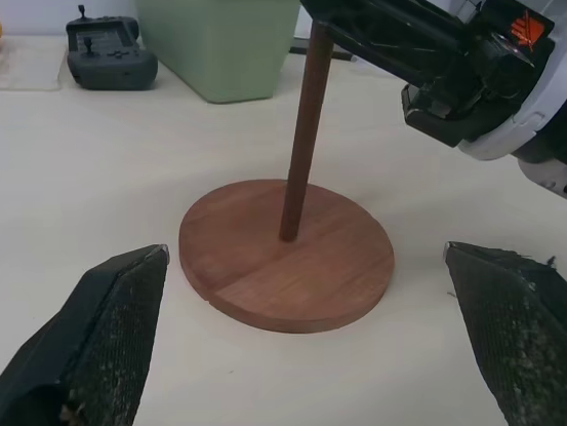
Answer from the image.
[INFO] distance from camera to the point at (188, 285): 23.6 cm.
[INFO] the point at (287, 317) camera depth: 21.5 cm.
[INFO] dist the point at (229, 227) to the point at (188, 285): 5.0 cm.
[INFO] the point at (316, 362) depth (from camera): 20.5 cm.
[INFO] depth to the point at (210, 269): 23.5 cm.
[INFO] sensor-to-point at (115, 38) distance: 50.6 cm.
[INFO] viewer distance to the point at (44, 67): 47.8 cm.
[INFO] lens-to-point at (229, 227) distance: 26.8 cm.
